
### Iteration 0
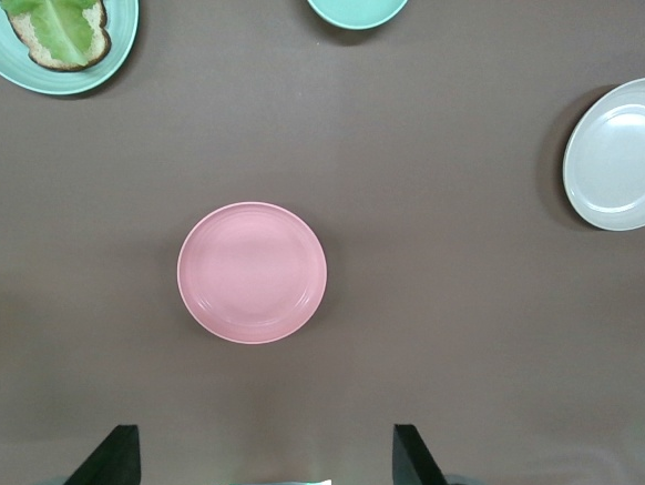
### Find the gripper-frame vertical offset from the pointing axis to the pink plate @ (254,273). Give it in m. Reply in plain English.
About 0.021 metres up.

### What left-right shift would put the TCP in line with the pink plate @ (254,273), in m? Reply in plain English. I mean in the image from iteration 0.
Maybe 0.046 metres to the left.


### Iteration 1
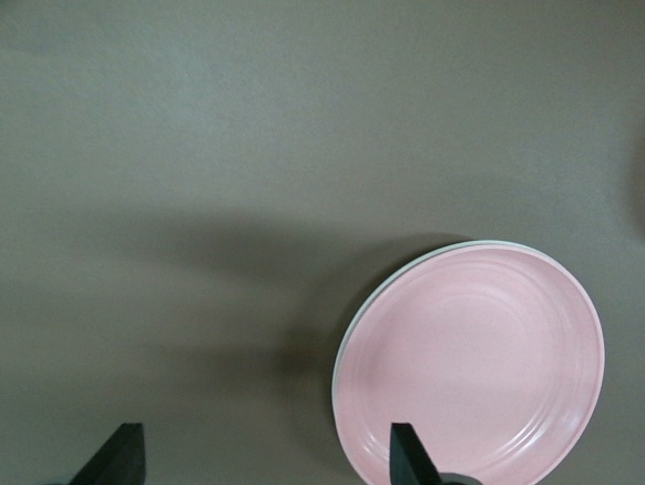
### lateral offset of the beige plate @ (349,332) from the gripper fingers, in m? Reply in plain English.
About 0.046 metres to the right, I think.

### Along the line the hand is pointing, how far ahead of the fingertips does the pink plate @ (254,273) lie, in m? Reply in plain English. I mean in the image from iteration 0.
0.432 metres ahead.

